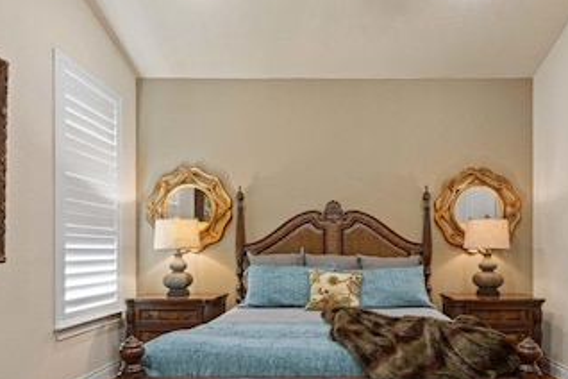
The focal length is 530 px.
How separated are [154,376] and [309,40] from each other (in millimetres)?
3122

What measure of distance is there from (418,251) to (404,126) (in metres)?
1.18

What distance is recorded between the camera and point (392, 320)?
2.78 meters

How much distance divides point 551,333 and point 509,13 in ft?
8.82

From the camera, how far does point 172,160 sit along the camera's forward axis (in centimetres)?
515

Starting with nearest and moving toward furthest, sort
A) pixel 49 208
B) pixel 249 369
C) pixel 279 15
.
pixel 249 369 → pixel 49 208 → pixel 279 15

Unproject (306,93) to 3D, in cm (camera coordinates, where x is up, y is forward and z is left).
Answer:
(88, 508, -23)

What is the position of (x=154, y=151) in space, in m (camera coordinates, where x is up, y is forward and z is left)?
(0.34, 5.17, 1.19)

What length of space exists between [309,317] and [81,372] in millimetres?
1817

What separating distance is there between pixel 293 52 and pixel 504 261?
270 cm

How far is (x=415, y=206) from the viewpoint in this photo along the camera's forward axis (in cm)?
487

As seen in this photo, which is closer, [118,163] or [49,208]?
[49,208]

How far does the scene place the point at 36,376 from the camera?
3464 mm

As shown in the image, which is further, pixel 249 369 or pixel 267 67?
pixel 267 67

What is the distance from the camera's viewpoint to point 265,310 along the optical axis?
3957mm

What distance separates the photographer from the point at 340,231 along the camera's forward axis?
4.80 meters

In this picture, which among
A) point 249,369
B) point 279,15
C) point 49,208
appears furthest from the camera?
point 279,15

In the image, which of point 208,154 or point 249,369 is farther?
point 208,154

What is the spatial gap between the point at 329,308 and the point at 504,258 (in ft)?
7.03

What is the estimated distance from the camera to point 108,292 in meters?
4.47

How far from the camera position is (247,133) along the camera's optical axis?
510 centimetres

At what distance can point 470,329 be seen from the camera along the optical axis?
2.51 m

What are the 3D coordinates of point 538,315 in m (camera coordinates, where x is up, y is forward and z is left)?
(-1.05, 4.18, -2.12)
